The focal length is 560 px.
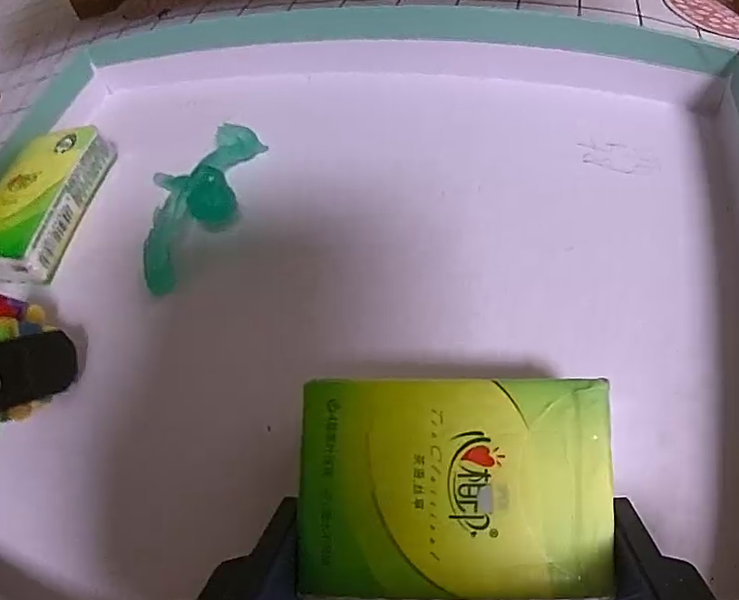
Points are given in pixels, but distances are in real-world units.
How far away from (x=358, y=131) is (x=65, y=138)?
124 mm

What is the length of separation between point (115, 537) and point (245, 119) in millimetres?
161

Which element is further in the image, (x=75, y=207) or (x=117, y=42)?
(x=117, y=42)

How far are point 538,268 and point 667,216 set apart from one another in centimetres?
4.8

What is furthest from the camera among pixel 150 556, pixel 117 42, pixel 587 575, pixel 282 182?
pixel 117 42

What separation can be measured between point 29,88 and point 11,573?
30.5 centimetres

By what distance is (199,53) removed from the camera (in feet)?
0.756

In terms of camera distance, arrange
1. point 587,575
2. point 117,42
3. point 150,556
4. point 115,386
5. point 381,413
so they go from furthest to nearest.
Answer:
point 117,42, point 115,386, point 150,556, point 381,413, point 587,575

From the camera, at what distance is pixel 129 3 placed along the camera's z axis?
1.098ft

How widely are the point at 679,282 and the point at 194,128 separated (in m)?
0.193

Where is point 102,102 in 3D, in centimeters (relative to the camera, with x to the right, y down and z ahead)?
(-14.3, -10.5, 25.6)

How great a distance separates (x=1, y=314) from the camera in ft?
0.482

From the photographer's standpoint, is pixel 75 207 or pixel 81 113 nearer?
pixel 75 207

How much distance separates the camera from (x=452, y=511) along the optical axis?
0.324ft

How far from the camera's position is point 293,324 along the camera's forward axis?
16.0 cm

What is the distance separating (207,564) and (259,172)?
13.2 centimetres

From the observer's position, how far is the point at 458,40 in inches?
7.67

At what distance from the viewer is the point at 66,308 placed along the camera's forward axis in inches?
7.26

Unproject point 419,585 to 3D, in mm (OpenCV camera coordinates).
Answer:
(8, 53, 94)

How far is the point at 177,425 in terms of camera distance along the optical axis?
0.496ft

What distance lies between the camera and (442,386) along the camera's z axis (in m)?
0.110

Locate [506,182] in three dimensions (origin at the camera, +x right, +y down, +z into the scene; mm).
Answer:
(43, -38, 173)

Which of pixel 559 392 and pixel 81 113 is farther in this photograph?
pixel 81 113
